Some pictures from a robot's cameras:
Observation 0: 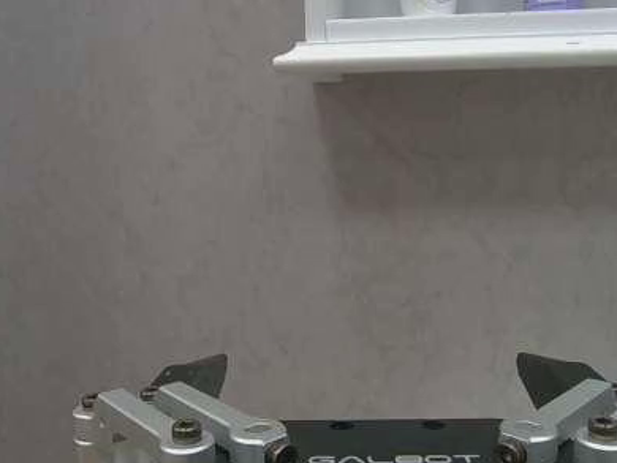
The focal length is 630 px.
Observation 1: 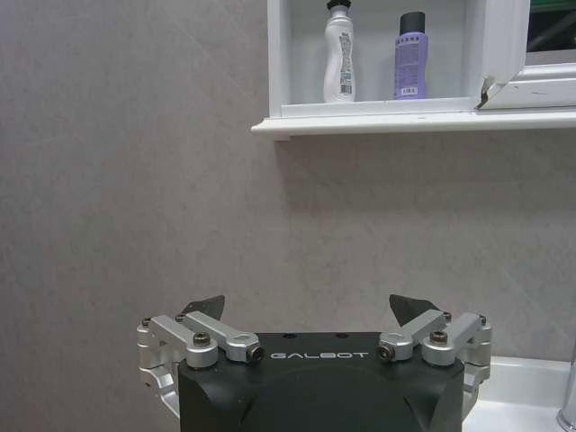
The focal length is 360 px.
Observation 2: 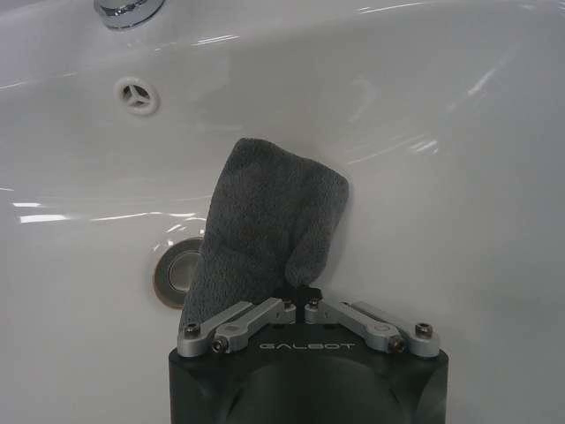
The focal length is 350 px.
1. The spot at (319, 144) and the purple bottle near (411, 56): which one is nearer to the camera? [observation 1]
the purple bottle near (411, 56)
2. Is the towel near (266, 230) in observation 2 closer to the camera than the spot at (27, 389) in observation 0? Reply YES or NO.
YES
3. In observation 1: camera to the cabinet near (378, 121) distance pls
17.6 inches
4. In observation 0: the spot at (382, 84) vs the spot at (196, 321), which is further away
the spot at (196, 321)
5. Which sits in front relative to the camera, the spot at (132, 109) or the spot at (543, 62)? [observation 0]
the spot at (543, 62)
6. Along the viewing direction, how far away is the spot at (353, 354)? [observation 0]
24.8 inches
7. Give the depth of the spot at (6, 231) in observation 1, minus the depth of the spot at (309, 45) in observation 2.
20.7 inches
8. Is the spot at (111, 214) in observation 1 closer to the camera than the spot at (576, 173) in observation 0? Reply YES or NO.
NO
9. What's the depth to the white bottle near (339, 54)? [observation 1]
19.2 inches
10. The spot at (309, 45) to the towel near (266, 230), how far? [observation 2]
4.3 inches
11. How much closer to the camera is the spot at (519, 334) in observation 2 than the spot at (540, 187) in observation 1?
12.4 inches
